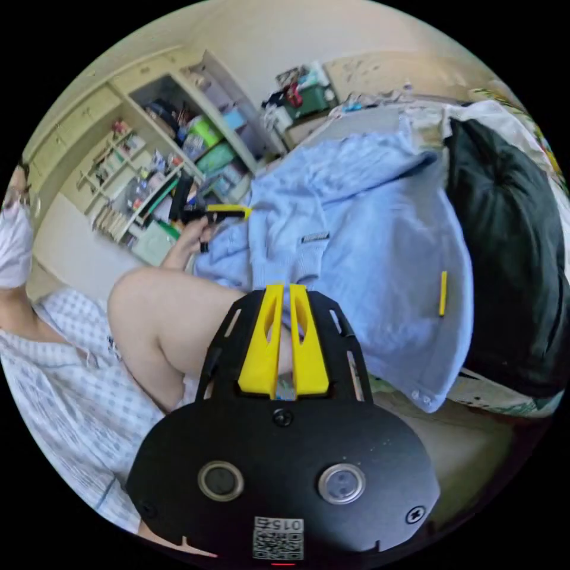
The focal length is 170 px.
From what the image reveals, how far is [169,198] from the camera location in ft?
7.223

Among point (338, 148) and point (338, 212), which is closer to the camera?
point (338, 212)

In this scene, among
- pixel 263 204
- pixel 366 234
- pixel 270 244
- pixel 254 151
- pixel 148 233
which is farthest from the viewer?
pixel 254 151

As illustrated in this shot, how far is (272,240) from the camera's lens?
0.420 metres

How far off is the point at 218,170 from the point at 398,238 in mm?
3292

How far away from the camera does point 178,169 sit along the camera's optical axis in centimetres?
191.4

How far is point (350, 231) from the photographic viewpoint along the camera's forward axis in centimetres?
30.9

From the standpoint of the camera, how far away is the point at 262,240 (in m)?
0.458

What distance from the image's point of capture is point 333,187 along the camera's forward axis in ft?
1.394

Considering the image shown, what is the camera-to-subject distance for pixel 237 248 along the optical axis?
1.633 feet

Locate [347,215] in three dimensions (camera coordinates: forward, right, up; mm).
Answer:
(344, 136, 168)

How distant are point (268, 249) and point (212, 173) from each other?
118.45 inches

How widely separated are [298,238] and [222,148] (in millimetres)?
3255

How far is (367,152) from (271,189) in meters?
0.421

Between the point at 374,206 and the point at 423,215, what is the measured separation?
11.0 centimetres

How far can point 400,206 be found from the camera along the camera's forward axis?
0.922 feet

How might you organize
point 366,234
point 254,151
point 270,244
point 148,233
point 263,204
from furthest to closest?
point 254,151 > point 148,233 > point 263,204 > point 270,244 > point 366,234

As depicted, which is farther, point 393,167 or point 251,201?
point 251,201

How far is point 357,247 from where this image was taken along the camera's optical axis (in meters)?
0.288

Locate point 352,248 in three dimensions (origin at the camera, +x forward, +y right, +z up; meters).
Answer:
(0.291, 0.122, 0.077)

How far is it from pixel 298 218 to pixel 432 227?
0.319 meters

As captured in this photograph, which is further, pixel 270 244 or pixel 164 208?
pixel 164 208

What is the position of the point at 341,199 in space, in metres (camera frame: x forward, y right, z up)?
(0.387, 0.141, 0.236)
